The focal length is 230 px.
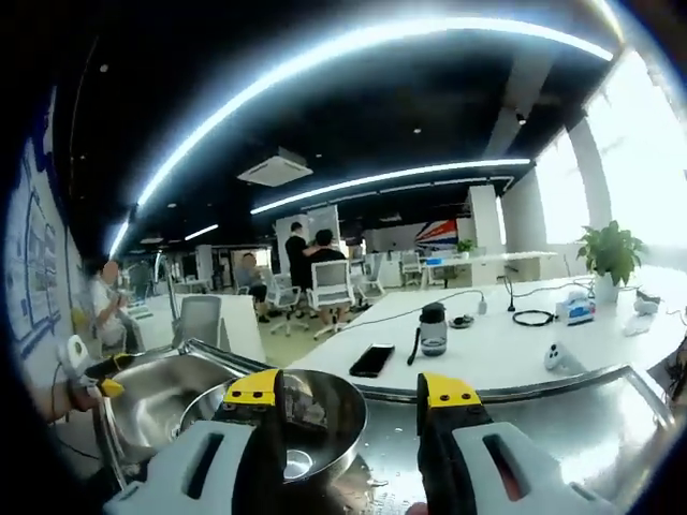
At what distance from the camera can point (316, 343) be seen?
8.661 ft

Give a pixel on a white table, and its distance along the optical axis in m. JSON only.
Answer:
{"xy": [505, 344], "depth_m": 0.491}

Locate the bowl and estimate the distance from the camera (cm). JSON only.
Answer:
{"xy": [322, 418], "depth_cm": 21.3}

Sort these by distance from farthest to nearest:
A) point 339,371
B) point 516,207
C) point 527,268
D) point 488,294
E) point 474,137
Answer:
point 516,207 → point 527,268 → point 474,137 → point 488,294 → point 339,371

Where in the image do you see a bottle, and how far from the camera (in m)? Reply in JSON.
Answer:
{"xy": [433, 328], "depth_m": 0.533}

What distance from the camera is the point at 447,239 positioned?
4640 millimetres

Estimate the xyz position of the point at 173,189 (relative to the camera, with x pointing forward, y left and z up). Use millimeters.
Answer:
(2867, 3181, 1318)

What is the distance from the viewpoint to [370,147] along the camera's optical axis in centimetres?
306.0

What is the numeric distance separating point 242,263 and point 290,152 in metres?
2.280

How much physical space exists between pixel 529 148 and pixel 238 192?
5.397m

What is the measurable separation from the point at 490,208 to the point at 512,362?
4867 millimetres

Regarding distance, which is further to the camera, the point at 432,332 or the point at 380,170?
the point at 380,170

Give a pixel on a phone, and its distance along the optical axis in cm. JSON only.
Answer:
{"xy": [373, 359], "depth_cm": 54.7}

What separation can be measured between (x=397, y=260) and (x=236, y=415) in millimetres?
4600

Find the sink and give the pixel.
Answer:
(151, 402)

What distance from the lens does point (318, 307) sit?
2.621 m

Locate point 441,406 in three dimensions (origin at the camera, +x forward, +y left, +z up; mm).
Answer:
(71, -33, -54)

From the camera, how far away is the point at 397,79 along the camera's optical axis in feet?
5.582

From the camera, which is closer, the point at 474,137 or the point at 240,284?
the point at 474,137

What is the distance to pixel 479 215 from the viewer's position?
14.158 ft

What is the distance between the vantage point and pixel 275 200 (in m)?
4.307

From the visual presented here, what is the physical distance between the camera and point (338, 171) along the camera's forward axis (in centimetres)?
371.0
